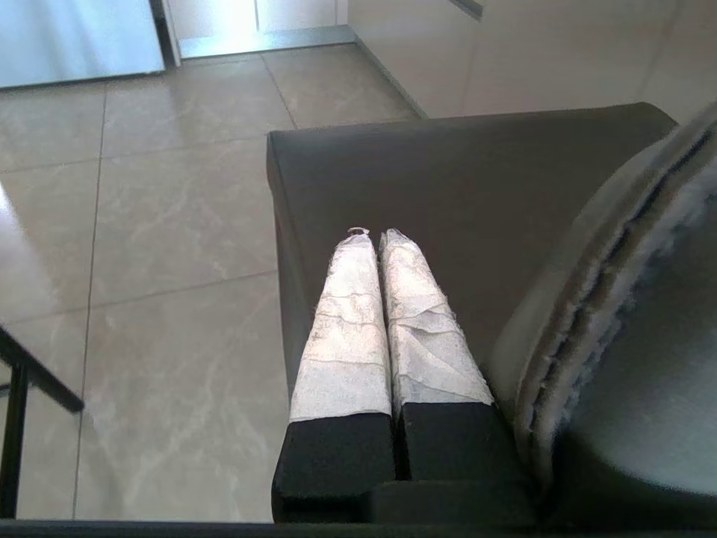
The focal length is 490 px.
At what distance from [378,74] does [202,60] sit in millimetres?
706

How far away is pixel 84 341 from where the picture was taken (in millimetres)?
947

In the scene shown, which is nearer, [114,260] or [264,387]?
[264,387]

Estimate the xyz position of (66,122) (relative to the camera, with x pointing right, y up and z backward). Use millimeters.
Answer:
(-957, 482, -1535)

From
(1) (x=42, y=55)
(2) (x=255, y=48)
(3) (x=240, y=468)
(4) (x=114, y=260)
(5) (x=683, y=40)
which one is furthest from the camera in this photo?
(2) (x=255, y=48)

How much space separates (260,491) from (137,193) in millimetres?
891

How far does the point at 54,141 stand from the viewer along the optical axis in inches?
57.26

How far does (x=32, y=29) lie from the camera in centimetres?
160.7

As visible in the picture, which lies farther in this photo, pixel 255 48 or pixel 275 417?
pixel 255 48

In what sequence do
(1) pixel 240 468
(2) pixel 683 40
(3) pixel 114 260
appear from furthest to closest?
(3) pixel 114 260 → (1) pixel 240 468 → (2) pixel 683 40

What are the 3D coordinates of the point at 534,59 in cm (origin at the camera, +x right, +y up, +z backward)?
(32.4, 38.7, -91.1)

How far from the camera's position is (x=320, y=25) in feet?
6.742

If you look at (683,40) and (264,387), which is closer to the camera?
(683,40)

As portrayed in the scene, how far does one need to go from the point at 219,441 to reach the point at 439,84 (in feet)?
3.242

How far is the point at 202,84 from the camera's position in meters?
1.765

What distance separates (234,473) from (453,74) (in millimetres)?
997

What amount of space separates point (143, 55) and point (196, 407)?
1510 mm

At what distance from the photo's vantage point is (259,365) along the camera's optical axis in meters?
0.936

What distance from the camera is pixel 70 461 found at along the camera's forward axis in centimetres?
77.9

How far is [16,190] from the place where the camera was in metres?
1.277

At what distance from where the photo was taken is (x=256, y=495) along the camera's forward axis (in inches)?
30.07

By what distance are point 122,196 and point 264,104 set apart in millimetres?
631

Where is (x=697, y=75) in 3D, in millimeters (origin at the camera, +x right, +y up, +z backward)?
(433, 248, -637)
